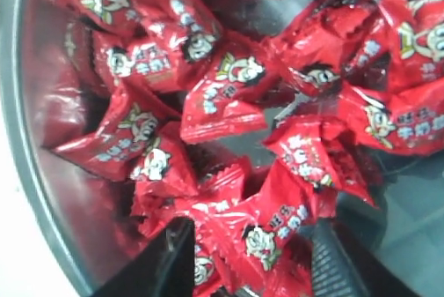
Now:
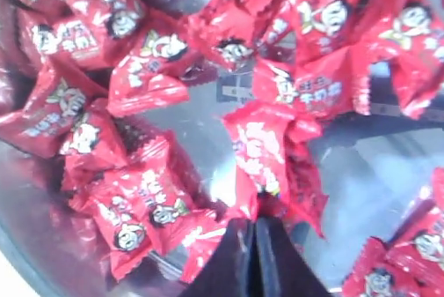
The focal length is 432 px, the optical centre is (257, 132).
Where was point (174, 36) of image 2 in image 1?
[251, 59]
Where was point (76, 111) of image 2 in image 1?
[147, 136]
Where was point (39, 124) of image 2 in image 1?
[110, 150]
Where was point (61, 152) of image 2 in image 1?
[132, 176]
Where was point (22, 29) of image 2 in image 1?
[96, 51]
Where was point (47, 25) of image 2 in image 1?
[121, 48]
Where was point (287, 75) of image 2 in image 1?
[381, 105]
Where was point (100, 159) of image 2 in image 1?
[171, 186]
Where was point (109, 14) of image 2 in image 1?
[185, 37]
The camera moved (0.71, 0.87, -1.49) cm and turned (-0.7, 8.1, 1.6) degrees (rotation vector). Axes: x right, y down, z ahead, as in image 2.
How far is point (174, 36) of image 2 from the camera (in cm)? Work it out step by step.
Same point in image 1: (251, 59)
Lens distortion: small
Without the rotation = (251, 59) rotated by (0.7, -8.1, -1.6) degrees = (187, 54)
Shift in y = 54 − 36 = 18 px
Pixels from centre = 54 − 132 = -78 px
Depth = (focal length × move down − pixels from centre × move ahead) / shift = (432 × 0.87 − (-78) × (-1.49)) / 18 = (375.84 − 116.22) / 18 = 259.62 / 18 = 14.4 cm
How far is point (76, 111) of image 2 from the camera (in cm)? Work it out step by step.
Same point in image 1: (147, 136)
Lens distortion: small
Without the rotation = (147, 136) rotated by (0.7, -8.1, -1.6) degrees = (79, 135)
Shift in y = 135 − 111 = 24 px
Pixels from centre = 135 − 132 = 3 px
Depth = (focal length × move down − pixels from centre × move ahead) / shift = (432 × 0.87 − 3 × (-1.49)) / 24 = (375.84 − (-4.47)) / 24 = 380.31 / 24 = 15.8 cm
